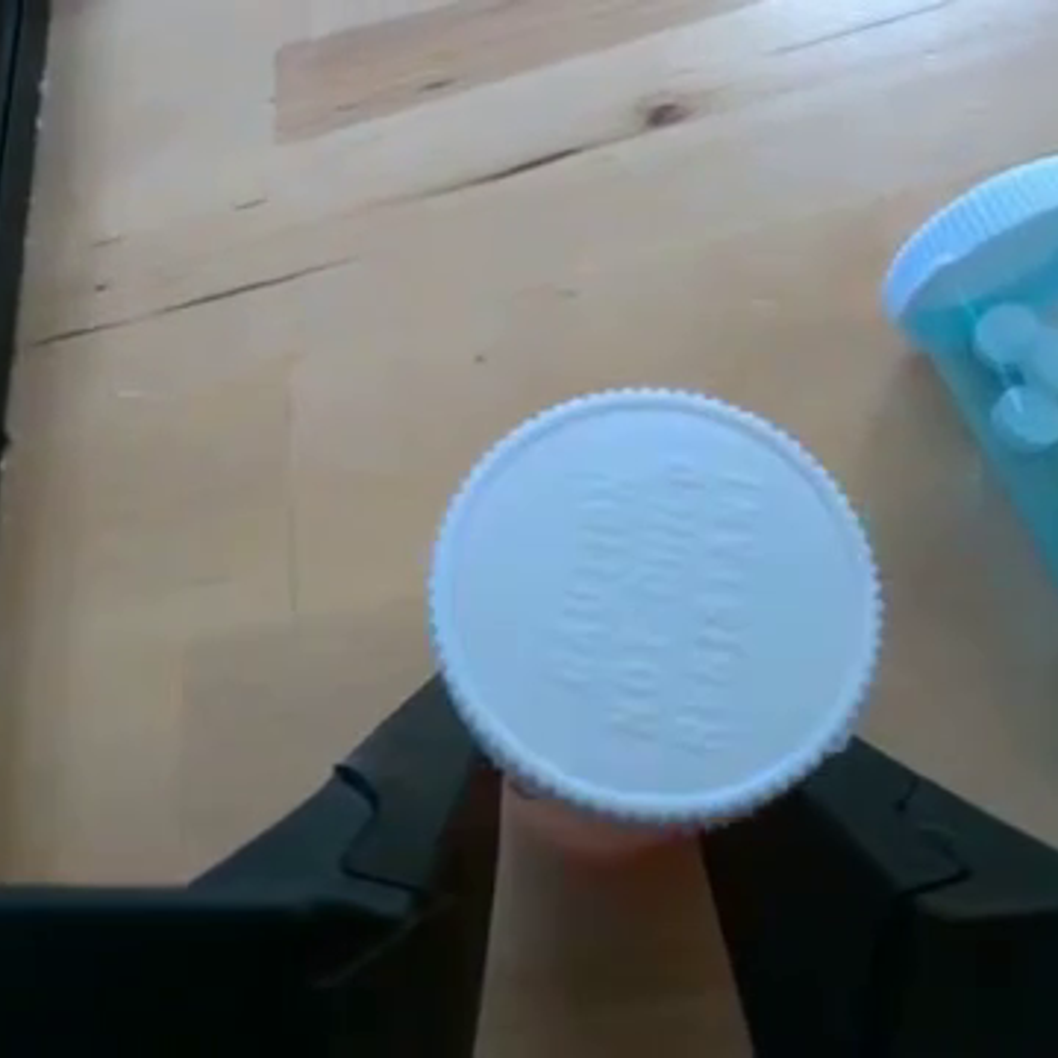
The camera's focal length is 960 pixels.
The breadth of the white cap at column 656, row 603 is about 3.2 cm.
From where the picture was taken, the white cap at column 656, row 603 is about 6.8 cm away.
